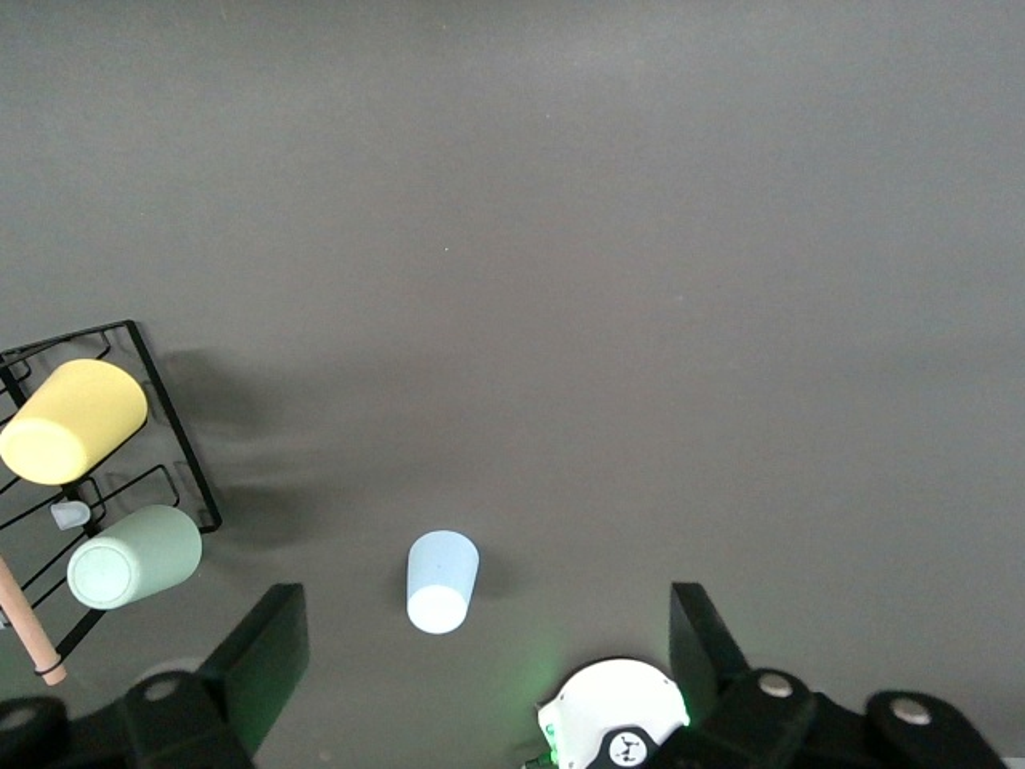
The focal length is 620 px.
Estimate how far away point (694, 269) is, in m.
0.57
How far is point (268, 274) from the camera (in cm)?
55.8
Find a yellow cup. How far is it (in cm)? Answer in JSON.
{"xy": [87, 407], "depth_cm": 47.5}
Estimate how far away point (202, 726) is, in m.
0.10
